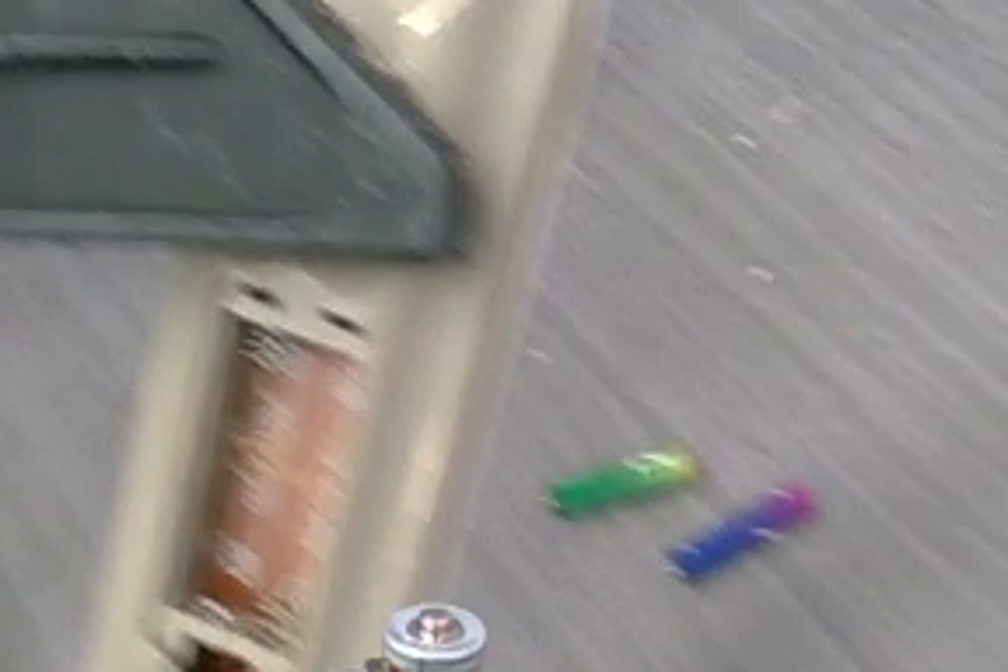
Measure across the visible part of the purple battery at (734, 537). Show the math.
Actual size ~ 4.4 cm
Edges: (673, 571), (811, 495)
Size in pixels = sqrt((811 - 673)**2 + (571 - 495)**2) = 158 px
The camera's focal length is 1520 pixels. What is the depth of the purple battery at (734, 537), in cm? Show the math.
Depth = focal length * actual size / size in pixels = 1520 * 4.4 / 158 = 42.3 cm
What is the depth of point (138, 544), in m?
0.22
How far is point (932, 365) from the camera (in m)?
0.44
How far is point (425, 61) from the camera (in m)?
0.19
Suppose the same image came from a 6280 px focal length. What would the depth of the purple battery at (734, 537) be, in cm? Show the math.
Depth = focal length * actual size / size in pixels = 6280 * 4.4 / 158 = 174.9 cm
